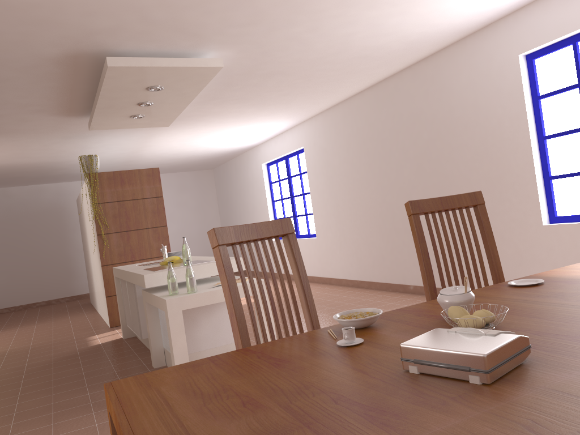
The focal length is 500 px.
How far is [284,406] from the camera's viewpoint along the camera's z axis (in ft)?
2.82

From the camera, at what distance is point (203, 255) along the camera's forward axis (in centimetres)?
1180

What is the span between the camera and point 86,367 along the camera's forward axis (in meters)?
4.47

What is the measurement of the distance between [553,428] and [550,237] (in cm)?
392

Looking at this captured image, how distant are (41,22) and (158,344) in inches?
99.1

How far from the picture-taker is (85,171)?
21.2ft

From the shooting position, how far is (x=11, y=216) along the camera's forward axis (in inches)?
400

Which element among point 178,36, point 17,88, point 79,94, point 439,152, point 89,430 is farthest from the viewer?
point 439,152

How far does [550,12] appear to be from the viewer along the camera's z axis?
3884 mm

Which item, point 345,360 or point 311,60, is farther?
point 311,60

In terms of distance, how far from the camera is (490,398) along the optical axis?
772mm

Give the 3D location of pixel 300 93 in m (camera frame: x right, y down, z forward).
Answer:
(0.12, -1.45, 5.87)

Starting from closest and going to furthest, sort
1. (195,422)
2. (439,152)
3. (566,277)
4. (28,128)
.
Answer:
(195,422), (566,277), (439,152), (28,128)

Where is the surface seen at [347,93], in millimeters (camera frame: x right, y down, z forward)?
(714, -1536, 6235)

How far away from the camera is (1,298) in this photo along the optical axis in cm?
1000

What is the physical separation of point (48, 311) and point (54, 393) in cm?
602

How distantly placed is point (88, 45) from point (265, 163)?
584 cm

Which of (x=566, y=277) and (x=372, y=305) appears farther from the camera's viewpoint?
(x=372, y=305)

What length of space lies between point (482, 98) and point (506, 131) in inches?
15.9

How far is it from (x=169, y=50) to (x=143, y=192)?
3093 mm

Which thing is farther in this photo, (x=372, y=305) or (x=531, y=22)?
(x=372, y=305)

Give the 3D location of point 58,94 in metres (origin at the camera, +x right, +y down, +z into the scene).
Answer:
(-2.14, -1.14, 4.63)

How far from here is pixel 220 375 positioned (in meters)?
1.09
